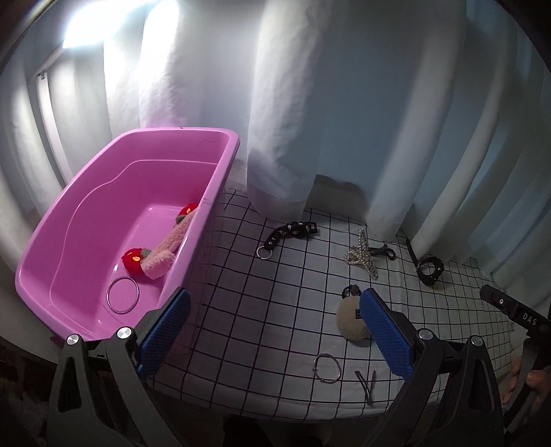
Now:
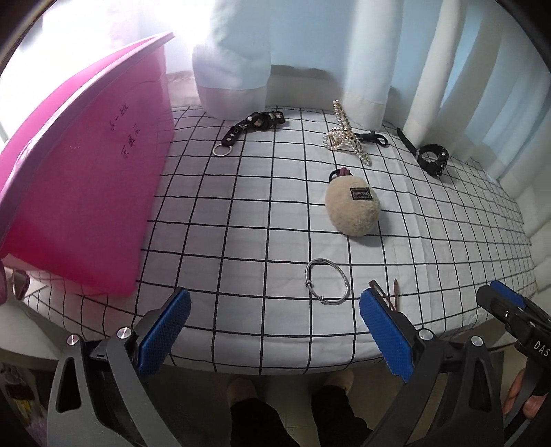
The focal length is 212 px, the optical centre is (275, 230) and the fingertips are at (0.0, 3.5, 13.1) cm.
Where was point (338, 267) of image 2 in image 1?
[336, 360]
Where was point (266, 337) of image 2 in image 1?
[281, 398]
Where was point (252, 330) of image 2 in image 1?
[273, 394]
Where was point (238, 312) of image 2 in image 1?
[265, 381]
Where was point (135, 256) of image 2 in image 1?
[190, 329]
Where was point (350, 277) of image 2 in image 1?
[342, 367]
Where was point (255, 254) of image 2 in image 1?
[282, 345]
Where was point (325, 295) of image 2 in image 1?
[324, 377]
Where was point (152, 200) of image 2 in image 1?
[206, 286]
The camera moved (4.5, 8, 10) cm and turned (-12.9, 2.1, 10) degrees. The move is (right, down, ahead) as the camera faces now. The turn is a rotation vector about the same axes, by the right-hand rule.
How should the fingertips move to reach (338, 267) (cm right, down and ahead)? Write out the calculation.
Match in image 1: (336, 360)
Lens distortion: too large to triangulate
Depth by eye ~ 22.2 cm
Right of the camera ~ 6.8 cm
Down from the camera ~ 4.1 cm
From the fingertips = (right, down, depth) - fingertips = (6.8, 4.1, 22.2) - (0.0, 3.5, 13.1) = (6.8, 0.6, 9.1) cm
Would closing now pinch that exact spot? no
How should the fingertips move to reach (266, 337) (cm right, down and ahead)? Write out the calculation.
Match in image 1: (281, 398)
Lens distortion: too large to triangulate
Depth by eye ~ 18.5 cm
Right of the camera ~ -1.0 cm
Down from the camera ~ 10.2 cm
From the fingertips = (right, down, depth) - fingertips = (-1.0, 10.2, 18.5) - (0.0, 3.5, 13.1) = (-1.0, 6.7, 5.4) cm
Would closing now pinch that exact spot? no
